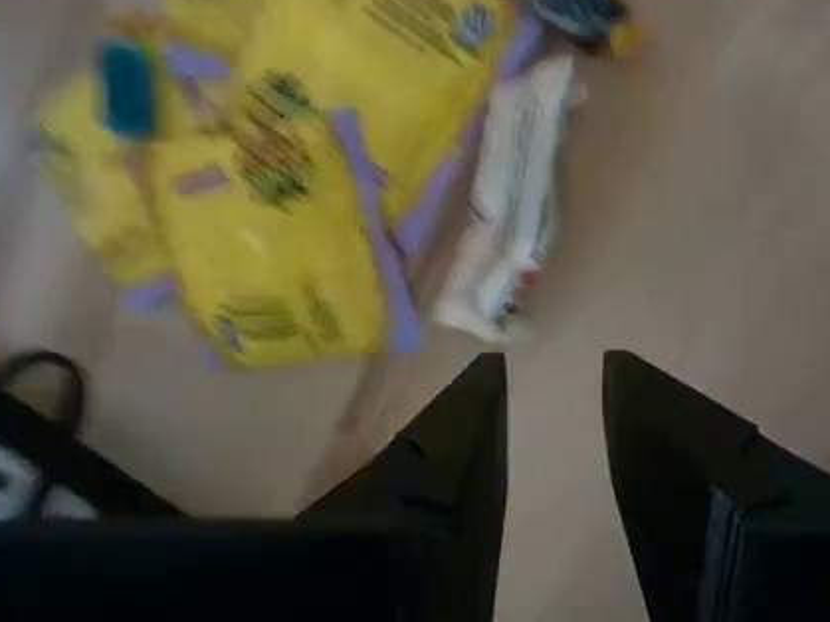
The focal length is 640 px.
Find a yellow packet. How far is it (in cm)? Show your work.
Position in the image: (84, 163)
Endpoints: (58, 93), (136, 284)
Span in pixels = √((136 - 58)² + (284 - 93)²) = 206 px
Physical span ≈ 6.8 cm
Depth = focal length · physical span / span in pixels = 640 · 6.8 / 206 = 21.1 cm
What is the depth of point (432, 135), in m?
0.187
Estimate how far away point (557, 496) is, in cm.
20.9
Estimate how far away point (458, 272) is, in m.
0.191
